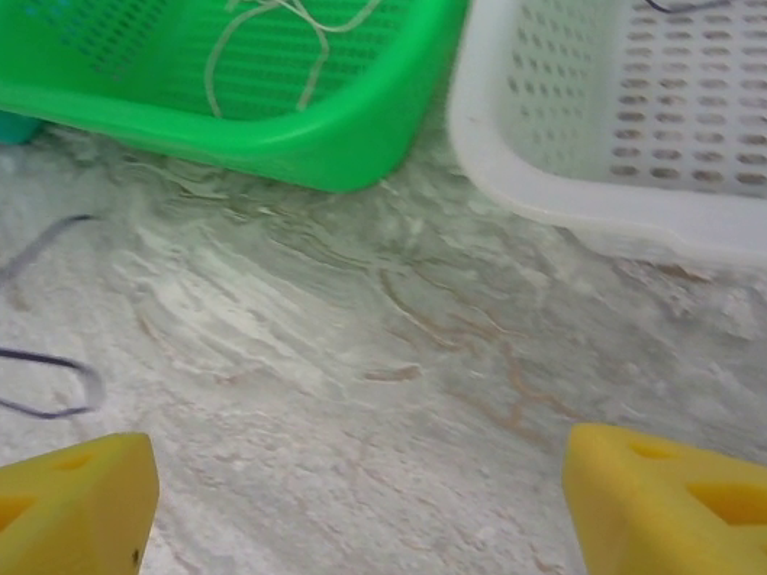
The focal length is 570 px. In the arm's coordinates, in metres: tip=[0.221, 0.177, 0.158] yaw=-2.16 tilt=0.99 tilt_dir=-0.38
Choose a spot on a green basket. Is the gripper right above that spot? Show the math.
Green basket: at (92, 29)
Spot straight below the gripper: (477, 512)
Offset right in the image ≈ -0.193 m
Offset up in the image ≈ 0.272 m
Image right, in the arm's axes = (cos(yaw), sin(yaw)) = (cos(-2.16), sin(-2.16)) = (-0.556, -0.831)
Image up, in the arm's axes = (-sin(yaw), cos(yaw)) = (0.831, -0.556)
Move = offset right * image right + offset up * image up = -0.193 * (-0.556, -0.831) + 0.272 * (0.831, -0.556) = (0.333, 0.009) m
New position = tip + move = (0.221, 0.177) + (0.333, 0.009) = (0.554, 0.186) m
Length of the move = sqrt(0.333^2 + 0.009^2) = 0.333 m
Lined up (within 0.02 m)? 0.333 >= 0.02, so no
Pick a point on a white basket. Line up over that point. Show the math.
White basket: at (603, 110)
Spot straight below the gripper: (477, 512)
Offset right in the image ≈ 0.079 m
Offset up in the image ≈ 0.164 m
Image right, in the arm's axes = (cos(yaw), sin(yaw)) = (cos(-2.16), sin(-2.16)) = (-0.556, -0.831)
Image up, in the arm's axes = (-sin(yaw), cos(yaw)) = (0.831, -0.556)
Move = offset right * image right + offset up * image up = 0.079 * (-0.556, -0.831) + 0.164 * (0.831, -0.556) = (0.092, -0.157) m
New position = tip + move = (0.221, 0.177) + (0.092, -0.157) = (0.313, 0.020) m
Length of the move = sqrt(0.092^2 + (-0.157)^2) = 0.182 m
Lined up before the move (within 0.02 m)? 0.182 >= 0.02, so no
